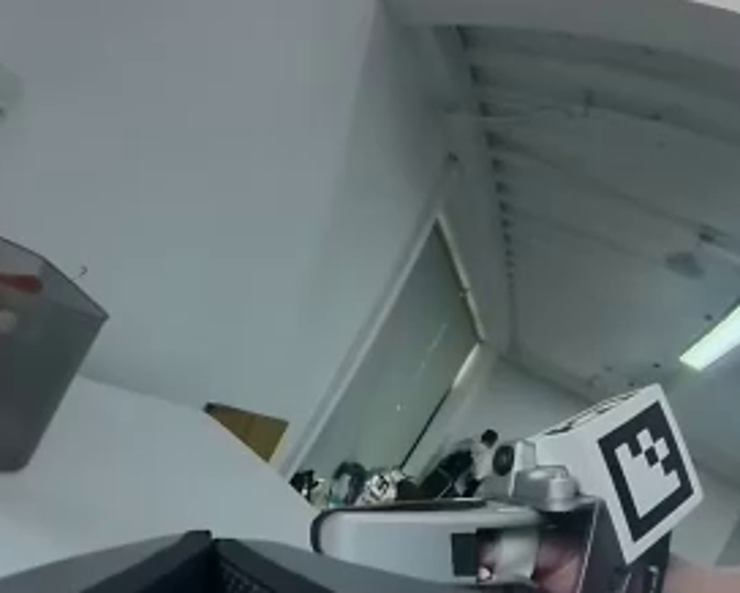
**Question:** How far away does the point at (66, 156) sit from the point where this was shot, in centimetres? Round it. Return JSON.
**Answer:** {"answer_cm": 72}

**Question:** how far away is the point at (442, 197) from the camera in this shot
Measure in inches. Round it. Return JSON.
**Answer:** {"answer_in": 98}

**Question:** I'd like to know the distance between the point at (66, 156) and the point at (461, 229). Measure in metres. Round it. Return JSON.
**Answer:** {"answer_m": 2.82}

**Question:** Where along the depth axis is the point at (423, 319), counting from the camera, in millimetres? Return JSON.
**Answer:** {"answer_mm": 3680}

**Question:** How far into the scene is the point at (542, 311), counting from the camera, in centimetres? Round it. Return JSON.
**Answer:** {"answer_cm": 453}

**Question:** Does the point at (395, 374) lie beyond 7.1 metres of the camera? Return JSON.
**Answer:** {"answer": false}

